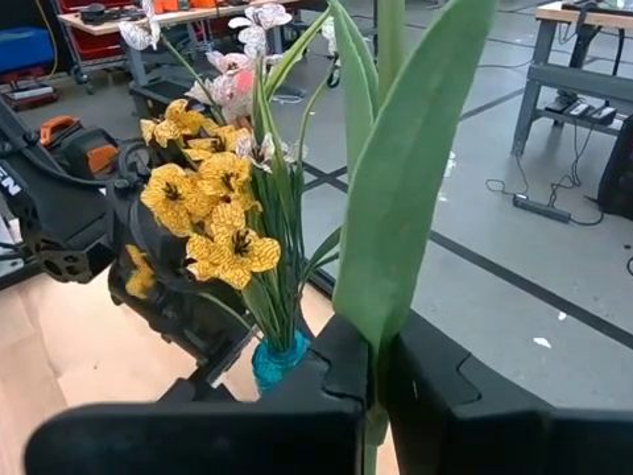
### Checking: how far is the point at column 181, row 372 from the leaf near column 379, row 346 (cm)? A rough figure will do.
Somewhere around 45 cm.

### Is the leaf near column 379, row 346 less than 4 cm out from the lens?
no

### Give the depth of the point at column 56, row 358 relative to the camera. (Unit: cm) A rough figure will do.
I'd say 51 cm.

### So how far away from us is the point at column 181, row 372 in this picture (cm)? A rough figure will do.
48 cm or so.

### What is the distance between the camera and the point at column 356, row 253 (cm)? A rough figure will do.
Approximately 8 cm.

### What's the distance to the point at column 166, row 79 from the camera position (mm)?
The camera is 2529 mm from the point at column 166, row 79.

